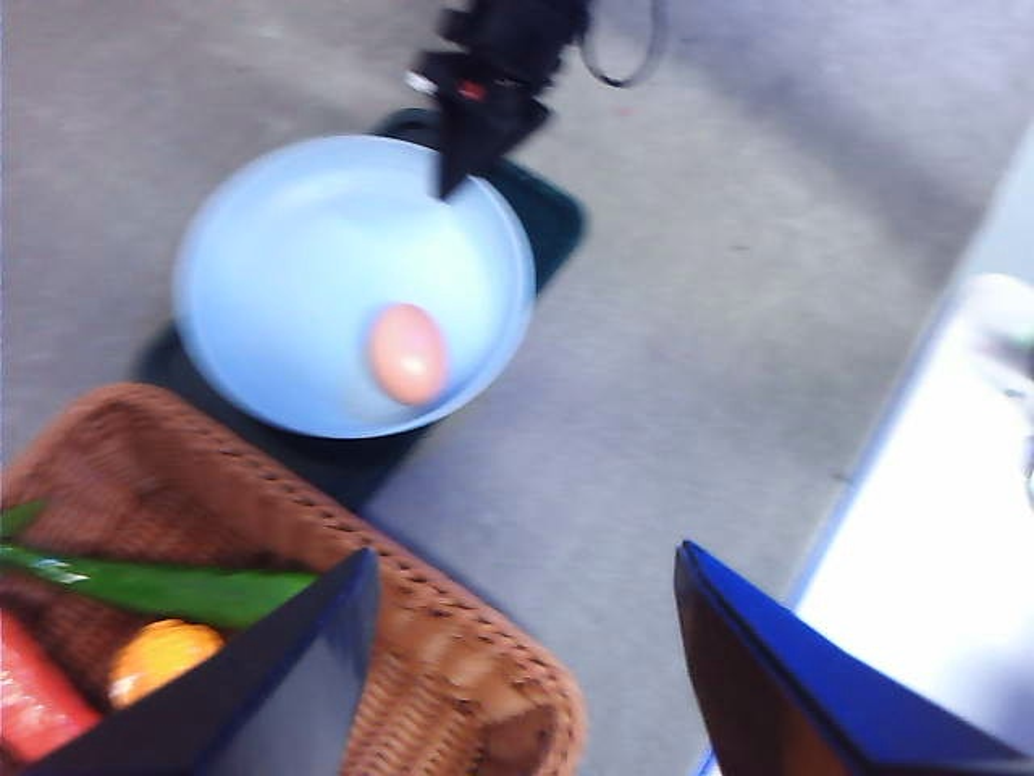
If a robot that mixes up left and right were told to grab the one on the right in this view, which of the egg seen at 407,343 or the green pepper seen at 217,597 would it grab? the green pepper
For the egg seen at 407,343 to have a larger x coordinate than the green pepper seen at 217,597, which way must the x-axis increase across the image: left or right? right
